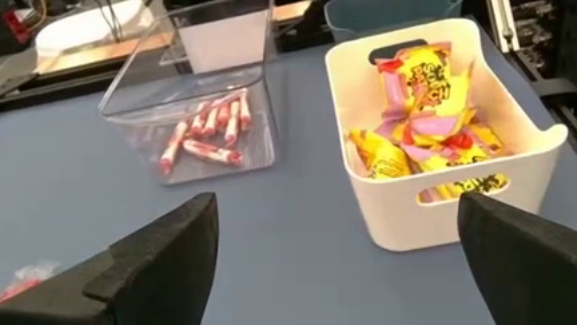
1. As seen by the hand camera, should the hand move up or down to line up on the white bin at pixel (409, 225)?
down
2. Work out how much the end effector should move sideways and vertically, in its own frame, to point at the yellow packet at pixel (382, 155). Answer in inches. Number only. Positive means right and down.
2.1, 2.6
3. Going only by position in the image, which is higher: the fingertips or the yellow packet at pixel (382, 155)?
the yellow packet at pixel (382, 155)
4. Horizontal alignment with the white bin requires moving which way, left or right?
right
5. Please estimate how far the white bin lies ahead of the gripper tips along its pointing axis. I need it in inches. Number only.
6.2
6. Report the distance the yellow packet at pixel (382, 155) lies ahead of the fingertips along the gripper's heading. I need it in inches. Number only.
8.5
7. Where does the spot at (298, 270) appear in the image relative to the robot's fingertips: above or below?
below
